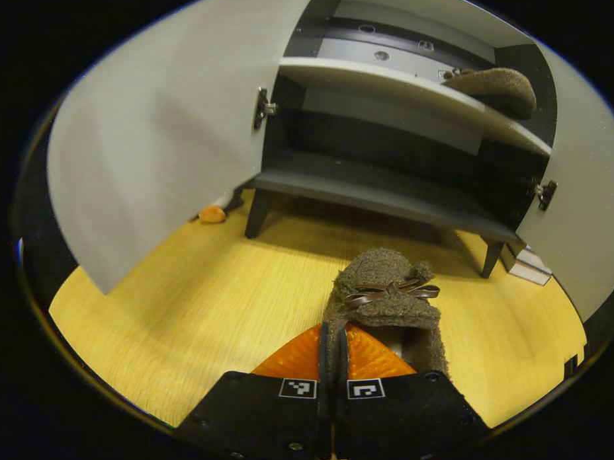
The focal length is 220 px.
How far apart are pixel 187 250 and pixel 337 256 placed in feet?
0.850

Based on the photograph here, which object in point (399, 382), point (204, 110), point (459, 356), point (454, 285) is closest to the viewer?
point (399, 382)

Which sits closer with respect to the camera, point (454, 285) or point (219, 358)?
point (219, 358)

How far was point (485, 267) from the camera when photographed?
300mm

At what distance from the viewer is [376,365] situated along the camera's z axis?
79 millimetres

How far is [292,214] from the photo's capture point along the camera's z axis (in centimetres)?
45.4

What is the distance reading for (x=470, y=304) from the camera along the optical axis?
248mm

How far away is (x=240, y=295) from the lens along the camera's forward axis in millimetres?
263

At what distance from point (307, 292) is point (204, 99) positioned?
0.278 m

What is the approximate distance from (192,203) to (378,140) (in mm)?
452

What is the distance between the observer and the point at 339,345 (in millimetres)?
101

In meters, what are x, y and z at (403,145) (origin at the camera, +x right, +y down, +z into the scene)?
(0.231, -0.241, 0.447)

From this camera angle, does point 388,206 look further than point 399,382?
Yes

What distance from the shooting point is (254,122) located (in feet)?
0.730

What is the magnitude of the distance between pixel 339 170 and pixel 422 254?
24.3 cm

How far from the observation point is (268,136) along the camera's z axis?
285 mm

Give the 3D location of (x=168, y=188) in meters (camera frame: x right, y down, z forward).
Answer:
(-0.108, -0.036, 0.136)

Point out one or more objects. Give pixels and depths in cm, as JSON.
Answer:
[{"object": "cabinet", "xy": [376, 190], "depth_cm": 32.1}]
